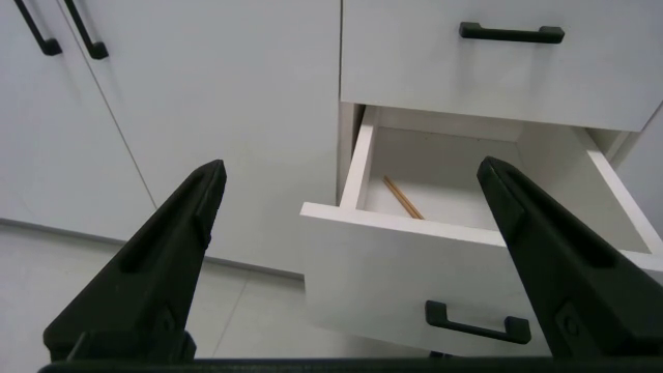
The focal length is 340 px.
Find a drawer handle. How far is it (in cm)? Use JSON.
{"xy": [549, 35], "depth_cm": 34.7}
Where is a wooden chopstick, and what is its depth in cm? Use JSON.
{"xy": [392, 187], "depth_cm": 58.1}
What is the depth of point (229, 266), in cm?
84.5
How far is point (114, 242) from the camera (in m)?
0.893
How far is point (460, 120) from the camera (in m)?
0.660
